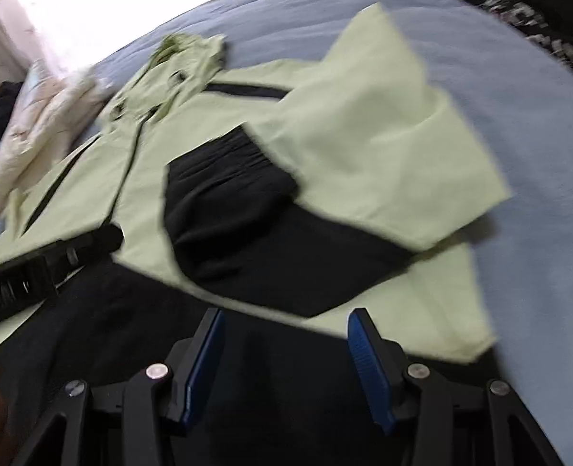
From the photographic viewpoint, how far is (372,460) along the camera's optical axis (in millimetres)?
96

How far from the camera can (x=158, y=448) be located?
45 millimetres

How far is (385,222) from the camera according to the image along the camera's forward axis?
6.32 inches

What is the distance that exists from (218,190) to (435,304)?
0.157 meters

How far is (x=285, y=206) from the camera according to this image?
191mm

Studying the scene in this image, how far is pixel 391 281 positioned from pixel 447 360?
0.050 metres

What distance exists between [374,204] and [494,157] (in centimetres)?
10.6

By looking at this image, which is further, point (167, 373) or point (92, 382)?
point (92, 382)

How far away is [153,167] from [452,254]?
0.286 metres

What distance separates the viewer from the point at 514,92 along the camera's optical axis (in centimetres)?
20.1

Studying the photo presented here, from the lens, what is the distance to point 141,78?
1.431 feet

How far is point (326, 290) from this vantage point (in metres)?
0.151

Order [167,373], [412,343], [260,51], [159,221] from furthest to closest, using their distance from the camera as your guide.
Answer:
[260,51]
[159,221]
[412,343]
[167,373]

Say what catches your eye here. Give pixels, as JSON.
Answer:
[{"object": "jacket", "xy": [381, 138]}]

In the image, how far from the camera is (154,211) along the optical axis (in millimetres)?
242

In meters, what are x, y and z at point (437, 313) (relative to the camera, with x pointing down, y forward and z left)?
(0.038, 0.123, -0.072)

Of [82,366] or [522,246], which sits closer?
[522,246]

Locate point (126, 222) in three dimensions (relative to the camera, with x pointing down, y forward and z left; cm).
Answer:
(-1.0, 24.5, 14.8)
